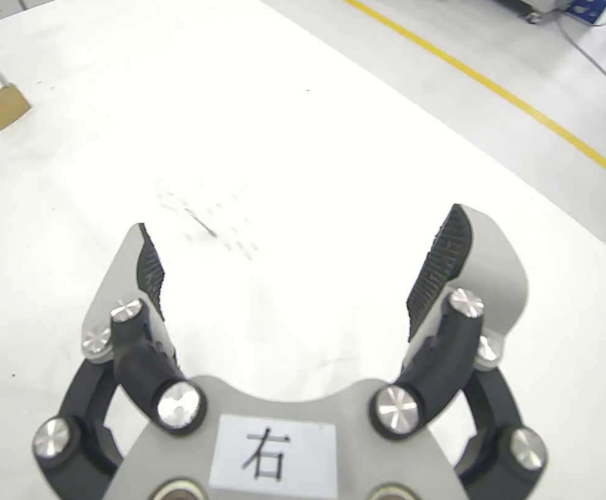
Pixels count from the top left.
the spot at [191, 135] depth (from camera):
28.2 centimetres
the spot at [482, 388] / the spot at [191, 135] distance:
29.7 centimetres
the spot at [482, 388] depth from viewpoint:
7.9 centimetres
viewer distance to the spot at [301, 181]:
27.6 centimetres
